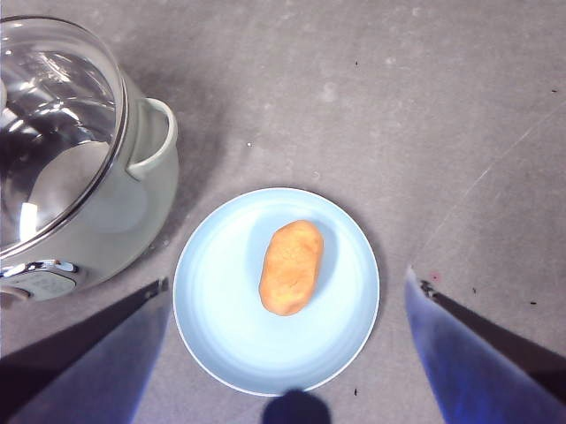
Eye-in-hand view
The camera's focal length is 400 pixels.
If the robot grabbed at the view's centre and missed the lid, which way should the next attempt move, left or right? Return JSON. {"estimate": "left"}
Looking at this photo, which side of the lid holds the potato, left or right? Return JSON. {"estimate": "right"}
